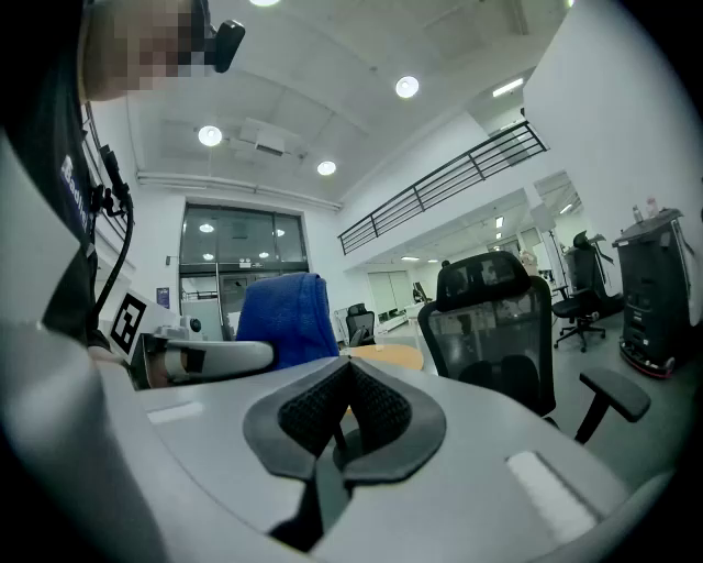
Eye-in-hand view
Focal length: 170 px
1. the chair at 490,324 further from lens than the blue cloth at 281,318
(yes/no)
Yes
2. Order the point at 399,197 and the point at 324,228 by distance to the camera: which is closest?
The point at 399,197
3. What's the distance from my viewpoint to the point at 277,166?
Roughly 12.3 feet
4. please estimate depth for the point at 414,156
Roughly 12.0 feet
